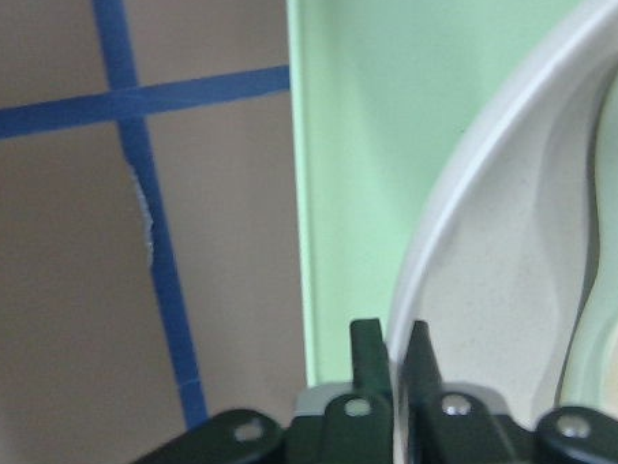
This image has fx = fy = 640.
Depth estimate for the spot at pixel (516, 325), please. Use centimeters. Round it. Digits only.
18
Does the gap between the lens and the spot at pixel (546, 184) exceed 7 cm?
yes
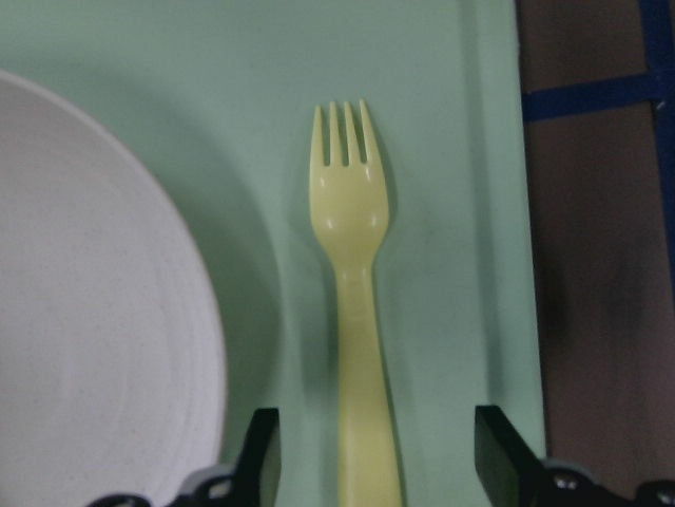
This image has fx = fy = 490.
Depth estimate for the spot at pixel (448, 70), please. Use centimeters. Round it. Digits only.
17
Does the gap between the lens and the spot at pixel (544, 24) exceed 10 cm?
yes
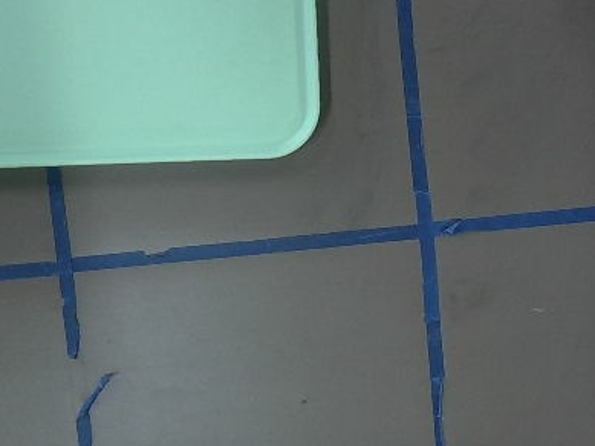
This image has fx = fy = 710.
Depth estimate for the spot at pixel (430, 410), please. Use centimeters. Round it. Digits only.
49
Does the gap between the lens and the spot at pixel (456, 107) exceed 28 cm?
yes
